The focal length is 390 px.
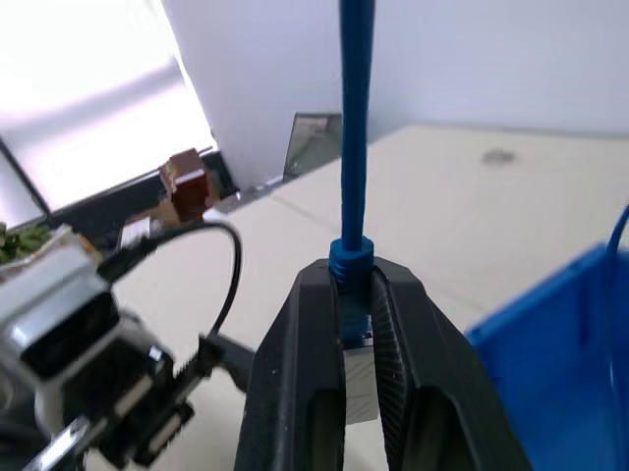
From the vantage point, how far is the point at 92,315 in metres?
0.159

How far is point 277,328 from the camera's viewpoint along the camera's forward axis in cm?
7.0

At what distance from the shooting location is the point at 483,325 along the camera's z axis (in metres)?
0.225

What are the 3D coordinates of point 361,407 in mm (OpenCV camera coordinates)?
(13, 44, 98)

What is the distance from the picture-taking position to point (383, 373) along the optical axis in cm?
7.3

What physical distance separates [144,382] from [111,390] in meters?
0.014

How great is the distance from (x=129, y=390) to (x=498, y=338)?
7.75 inches

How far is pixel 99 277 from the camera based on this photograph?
0.164 metres

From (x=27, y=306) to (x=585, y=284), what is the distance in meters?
0.298

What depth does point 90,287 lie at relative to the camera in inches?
6.17

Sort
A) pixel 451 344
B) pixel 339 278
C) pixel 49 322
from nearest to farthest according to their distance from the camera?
pixel 451 344
pixel 339 278
pixel 49 322

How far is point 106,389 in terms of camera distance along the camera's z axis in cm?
17.5

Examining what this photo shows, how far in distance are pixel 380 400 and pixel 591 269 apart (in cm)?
23.4

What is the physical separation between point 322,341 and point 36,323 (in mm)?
133

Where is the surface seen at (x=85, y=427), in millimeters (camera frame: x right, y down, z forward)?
(-99, 84, 168)

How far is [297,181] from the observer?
0.821m

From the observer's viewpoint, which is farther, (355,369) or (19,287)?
(19,287)

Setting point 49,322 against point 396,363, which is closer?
point 396,363

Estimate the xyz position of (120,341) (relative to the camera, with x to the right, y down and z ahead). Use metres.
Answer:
(-0.092, 0.052, 0.186)

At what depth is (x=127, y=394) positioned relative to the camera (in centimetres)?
17.3

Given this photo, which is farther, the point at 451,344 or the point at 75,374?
the point at 75,374

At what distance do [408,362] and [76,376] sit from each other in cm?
16.9

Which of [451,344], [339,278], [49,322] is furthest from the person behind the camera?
[49,322]
